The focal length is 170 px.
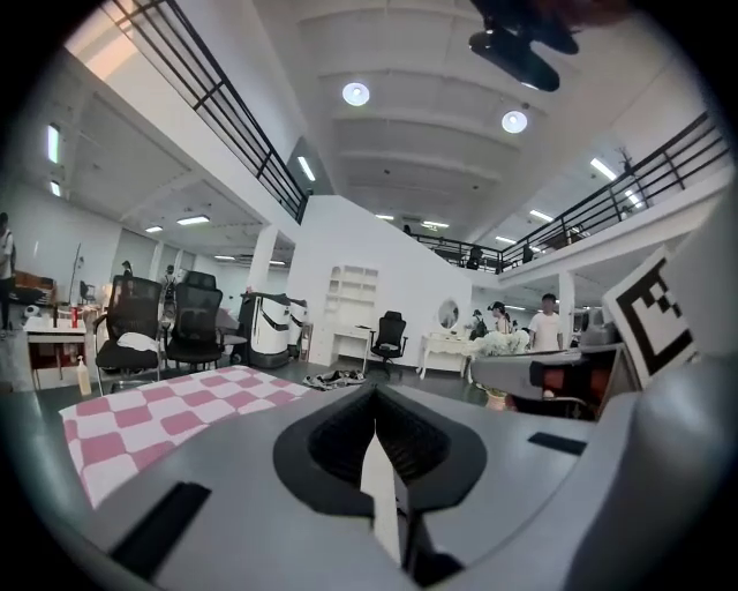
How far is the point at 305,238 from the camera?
3717mm

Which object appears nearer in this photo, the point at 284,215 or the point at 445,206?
the point at 284,215

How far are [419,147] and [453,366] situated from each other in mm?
5912

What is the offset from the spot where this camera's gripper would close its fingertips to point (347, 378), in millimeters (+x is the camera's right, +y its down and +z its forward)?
(-368, 1102, 2300)

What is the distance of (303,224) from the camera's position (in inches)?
148.17

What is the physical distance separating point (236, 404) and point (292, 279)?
11.816 ft

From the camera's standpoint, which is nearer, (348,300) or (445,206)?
(348,300)

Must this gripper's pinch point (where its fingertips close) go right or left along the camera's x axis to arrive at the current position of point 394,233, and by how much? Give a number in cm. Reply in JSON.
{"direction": "right", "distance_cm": 48.6}

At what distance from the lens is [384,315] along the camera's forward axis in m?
3.53

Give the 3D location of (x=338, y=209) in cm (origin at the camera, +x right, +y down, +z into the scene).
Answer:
(-78.6, -206.8, 376.1)

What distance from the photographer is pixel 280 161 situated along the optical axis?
2.73 m

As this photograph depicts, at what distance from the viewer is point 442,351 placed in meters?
3.20

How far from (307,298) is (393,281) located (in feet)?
6.07

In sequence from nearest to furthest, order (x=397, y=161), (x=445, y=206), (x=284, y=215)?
(x=284, y=215) < (x=397, y=161) < (x=445, y=206)

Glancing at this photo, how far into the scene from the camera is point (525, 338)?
364mm

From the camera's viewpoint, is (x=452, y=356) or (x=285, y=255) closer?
(x=452, y=356)

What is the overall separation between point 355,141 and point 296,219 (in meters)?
3.03

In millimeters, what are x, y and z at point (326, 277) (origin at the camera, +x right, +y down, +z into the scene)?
(-956, -444, 3598)

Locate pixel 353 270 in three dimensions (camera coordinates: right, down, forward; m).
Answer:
(-0.396, -0.586, 3.607)

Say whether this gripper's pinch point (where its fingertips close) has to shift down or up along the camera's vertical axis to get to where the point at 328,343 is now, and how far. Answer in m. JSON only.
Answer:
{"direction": "down", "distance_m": 0.755}

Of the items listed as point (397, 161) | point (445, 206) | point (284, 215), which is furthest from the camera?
point (445, 206)

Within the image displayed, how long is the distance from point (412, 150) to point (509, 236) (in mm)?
5382

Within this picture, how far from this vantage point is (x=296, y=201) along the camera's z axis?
3.94 metres

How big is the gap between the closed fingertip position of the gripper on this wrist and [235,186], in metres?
3.19

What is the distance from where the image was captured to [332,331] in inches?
121.67

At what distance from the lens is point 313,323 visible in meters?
3.10

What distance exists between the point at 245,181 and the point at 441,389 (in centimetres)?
459.9
